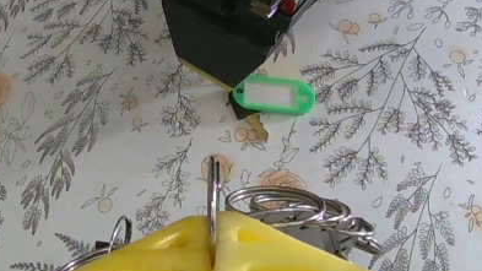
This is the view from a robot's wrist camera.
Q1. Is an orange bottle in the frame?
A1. No.

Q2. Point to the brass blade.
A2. [258, 128]

